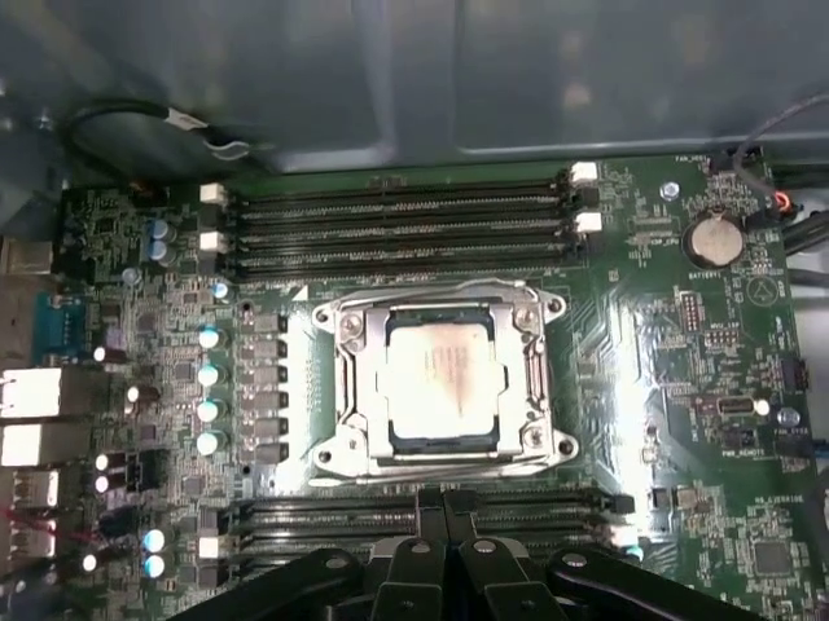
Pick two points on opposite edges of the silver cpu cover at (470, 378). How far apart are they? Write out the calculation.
Actual size: about 8.3 cm
Edge pixels: (336, 385), (548, 375)
Apparent size = sqrt((548 - 336)^2 + (385 - 375)^2) = 212 px
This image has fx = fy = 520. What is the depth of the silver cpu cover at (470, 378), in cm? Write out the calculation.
Distance from the camera = focal length * actual size / apparent size = 520 * 8.3 / 212 = 20.4 cm
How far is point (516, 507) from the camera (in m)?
0.20
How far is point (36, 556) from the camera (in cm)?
18.8
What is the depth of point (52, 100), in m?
0.16
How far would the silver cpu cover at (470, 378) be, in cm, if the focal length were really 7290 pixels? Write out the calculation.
Distance from the camera = focal length * actual size / apparent size = 7290 * 8.3 / 212 = 285.4 cm
